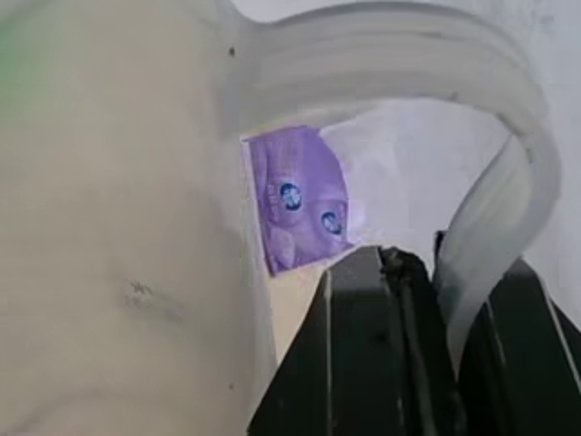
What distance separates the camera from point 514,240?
0.068 meters

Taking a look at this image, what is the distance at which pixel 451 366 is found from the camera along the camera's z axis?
6.4cm

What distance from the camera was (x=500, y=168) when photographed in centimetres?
7.2

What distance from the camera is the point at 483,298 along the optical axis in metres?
0.068

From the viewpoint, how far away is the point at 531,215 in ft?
0.221

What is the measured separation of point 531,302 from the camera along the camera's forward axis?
67 mm

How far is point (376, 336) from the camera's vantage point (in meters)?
0.065

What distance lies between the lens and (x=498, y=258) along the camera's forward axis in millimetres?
69
